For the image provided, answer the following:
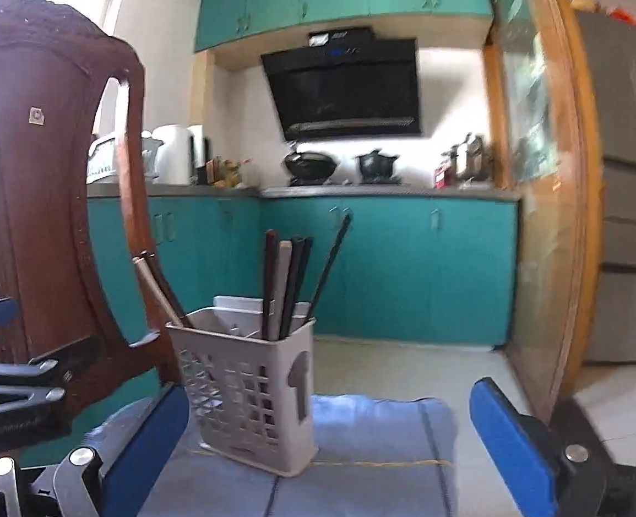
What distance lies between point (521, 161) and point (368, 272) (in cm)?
96.5

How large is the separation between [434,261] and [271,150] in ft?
4.519

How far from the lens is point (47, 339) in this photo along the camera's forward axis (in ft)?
0.931

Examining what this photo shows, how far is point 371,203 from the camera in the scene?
1616 millimetres

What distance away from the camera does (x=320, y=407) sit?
1.402 ft

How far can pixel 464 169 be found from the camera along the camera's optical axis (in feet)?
5.888

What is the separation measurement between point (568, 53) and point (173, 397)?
4.140 ft

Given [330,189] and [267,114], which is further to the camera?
[267,114]

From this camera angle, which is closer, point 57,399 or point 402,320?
point 57,399

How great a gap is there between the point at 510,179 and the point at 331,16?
138.8cm

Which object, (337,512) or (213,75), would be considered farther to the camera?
(213,75)

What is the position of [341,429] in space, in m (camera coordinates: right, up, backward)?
(0.028, -0.207, -0.376)

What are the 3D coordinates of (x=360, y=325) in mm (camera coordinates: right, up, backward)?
(218, -341, -1717)

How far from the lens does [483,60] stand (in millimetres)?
1795

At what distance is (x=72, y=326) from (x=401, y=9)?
2041mm

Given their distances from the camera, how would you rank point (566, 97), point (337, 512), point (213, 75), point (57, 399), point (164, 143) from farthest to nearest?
1. point (213, 75)
2. point (164, 143)
3. point (566, 97)
4. point (337, 512)
5. point (57, 399)

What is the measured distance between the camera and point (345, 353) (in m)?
1.617

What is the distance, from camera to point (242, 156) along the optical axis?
2.359 meters

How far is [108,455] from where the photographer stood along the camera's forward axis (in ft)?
0.210

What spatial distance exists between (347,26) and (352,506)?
2.185 meters

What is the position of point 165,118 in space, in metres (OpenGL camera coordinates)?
(-0.907, 0.849, -1.757)

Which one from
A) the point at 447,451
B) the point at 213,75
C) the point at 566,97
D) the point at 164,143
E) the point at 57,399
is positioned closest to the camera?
the point at 57,399

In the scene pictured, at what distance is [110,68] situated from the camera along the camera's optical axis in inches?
15.82
